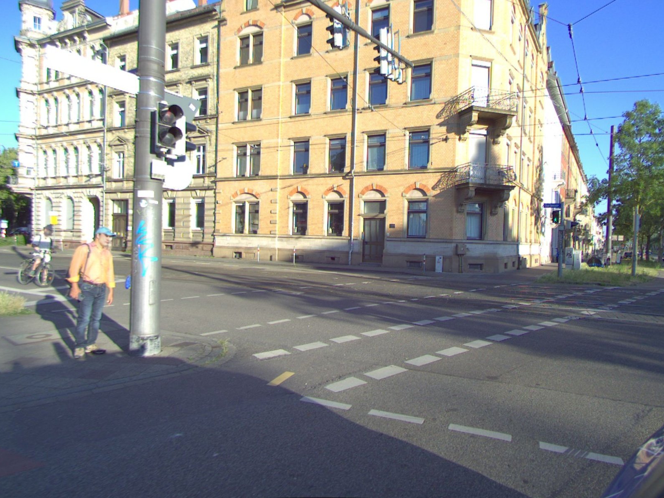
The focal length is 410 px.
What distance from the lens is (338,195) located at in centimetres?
2351

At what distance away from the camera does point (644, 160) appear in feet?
89.9

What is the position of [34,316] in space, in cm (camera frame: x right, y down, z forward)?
(-583, 128, 793)

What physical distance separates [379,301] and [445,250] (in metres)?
11.5

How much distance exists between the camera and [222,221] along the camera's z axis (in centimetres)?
2666

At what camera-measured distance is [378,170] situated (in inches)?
877

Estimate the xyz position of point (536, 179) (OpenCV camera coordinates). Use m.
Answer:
(14.74, -4.85, 30.09)

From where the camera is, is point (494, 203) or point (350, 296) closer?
point (350, 296)

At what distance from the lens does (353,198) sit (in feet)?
75.3

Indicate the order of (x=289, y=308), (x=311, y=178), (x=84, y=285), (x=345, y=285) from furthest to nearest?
(x=311, y=178)
(x=345, y=285)
(x=289, y=308)
(x=84, y=285)

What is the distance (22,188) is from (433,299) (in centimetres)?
3790

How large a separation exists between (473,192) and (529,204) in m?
11.4

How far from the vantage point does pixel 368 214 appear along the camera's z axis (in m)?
22.6

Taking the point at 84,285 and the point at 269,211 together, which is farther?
the point at 269,211

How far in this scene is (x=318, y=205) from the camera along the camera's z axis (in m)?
23.9

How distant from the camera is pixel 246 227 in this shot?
2593cm

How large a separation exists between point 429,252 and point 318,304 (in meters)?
12.8

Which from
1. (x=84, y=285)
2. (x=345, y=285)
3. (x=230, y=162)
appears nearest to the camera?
(x=84, y=285)

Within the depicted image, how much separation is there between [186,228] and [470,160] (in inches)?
734

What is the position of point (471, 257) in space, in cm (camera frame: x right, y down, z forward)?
(707, 39, 2106)

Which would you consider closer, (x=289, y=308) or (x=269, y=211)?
(x=289, y=308)

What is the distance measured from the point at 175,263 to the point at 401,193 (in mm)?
12930

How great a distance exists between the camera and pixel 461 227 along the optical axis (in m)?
20.9
